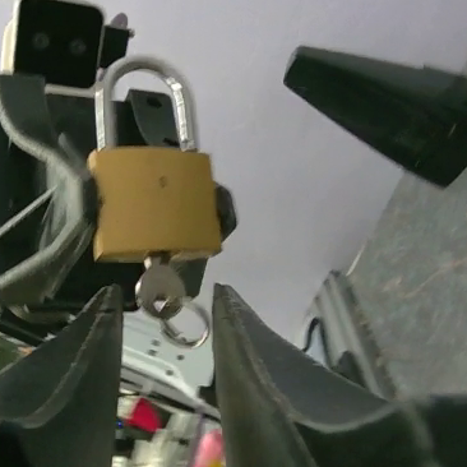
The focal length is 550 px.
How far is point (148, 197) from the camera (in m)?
0.15
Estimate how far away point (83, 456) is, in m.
0.08
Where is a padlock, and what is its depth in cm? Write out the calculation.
Position in the image: (153, 179)
Edges: (88, 162), (206, 155)
Apparent size = √((206 − 88)² + (162 − 155)²) = 118 px
Real size ≈ 3.6 cm
Depth = focal length × real size ÷ apparent size = 550 × 3.6 ÷ 118 = 16.8 cm
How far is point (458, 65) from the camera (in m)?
0.71
